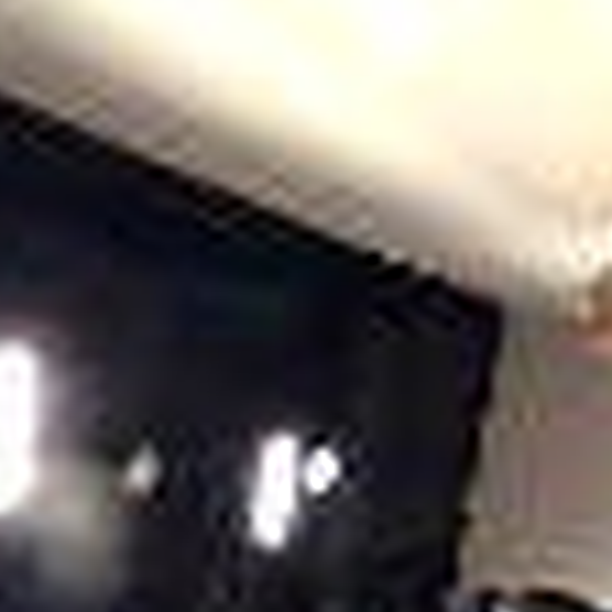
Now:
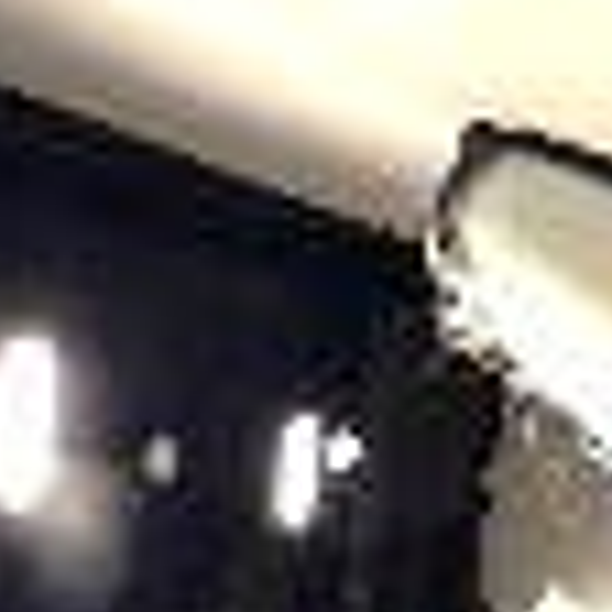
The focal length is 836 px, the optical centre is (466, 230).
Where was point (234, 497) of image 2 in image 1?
[213, 513]
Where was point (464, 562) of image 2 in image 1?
[443, 582]
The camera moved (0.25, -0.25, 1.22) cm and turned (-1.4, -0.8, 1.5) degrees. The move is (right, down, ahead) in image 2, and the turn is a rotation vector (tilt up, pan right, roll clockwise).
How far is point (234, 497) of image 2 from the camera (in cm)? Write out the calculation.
Match in image 1: (213, 513)
Lens distortion: too large to triangulate
Depth: about 425.6 cm
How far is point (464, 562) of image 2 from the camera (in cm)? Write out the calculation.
Match in image 1: (443, 582)
Lens distortion: too large to triangulate
Depth: about 617.3 cm
